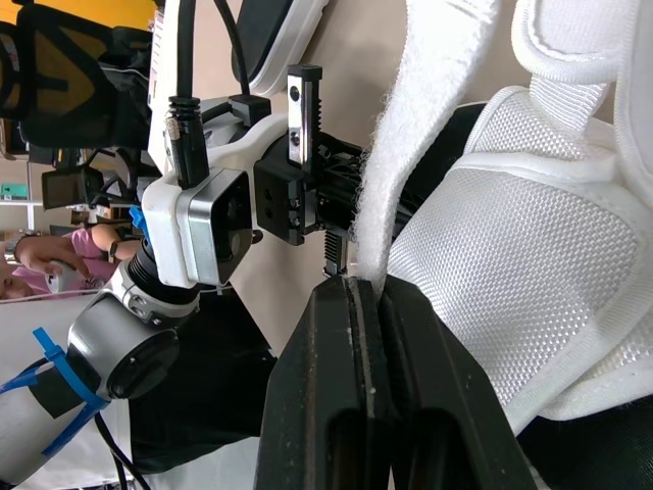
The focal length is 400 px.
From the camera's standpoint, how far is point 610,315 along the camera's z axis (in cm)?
10.1

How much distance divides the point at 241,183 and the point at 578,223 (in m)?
0.13

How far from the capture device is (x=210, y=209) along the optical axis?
15.1 centimetres

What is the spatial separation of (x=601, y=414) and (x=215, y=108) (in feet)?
0.69

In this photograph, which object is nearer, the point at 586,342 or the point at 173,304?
the point at 586,342

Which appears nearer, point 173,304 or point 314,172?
point 314,172

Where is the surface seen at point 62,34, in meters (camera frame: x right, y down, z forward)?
(-0.797, -0.640, 1.183)

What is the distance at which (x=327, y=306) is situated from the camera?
7.1 centimetres

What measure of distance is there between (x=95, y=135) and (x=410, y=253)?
1426mm

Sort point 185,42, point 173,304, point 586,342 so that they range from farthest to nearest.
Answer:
1. point 173,304
2. point 185,42
3. point 586,342

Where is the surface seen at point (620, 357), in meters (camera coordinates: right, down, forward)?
(0.076, 0.029, 0.103)

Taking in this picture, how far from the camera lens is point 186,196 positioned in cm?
15.4

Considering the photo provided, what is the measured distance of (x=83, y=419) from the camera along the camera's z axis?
28.1 centimetres

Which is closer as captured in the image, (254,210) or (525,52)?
(525,52)

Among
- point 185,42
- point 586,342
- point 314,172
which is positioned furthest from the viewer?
point 314,172

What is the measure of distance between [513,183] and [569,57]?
0.126 feet

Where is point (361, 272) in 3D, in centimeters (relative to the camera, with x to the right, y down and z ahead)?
(0.7, 0.5, 8.9)

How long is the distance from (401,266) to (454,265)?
2.3 cm

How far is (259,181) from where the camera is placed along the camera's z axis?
19.0cm

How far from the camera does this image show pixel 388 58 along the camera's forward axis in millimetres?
216

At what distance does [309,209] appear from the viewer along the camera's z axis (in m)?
0.19

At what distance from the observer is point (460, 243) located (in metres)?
0.14

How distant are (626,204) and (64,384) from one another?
1.076 ft
